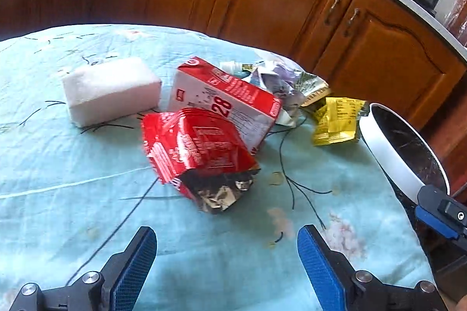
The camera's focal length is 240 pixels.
Can you tell me if the red-and-white carton at 227,97 is right or left of the white foam block at 111,92 in this shot? -> Right
In the wrist camera image, does the yellow wrapper at 337,119 need to be moved right or left to be at the torn red snack bag at 198,149? -> Left
Which way, closer to the camera or farther from it, must the yellow wrapper at 337,119 be carried to arrive at the torn red snack bag at 198,149? -> Closer
In the image, is the white foam block at 111,92 up or down from the torn red snack bag at 198,149? -> Up
To land on the torn red snack bag at 198,149, should the red-and-white carton at 227,97 move up or down on screen? -> Down
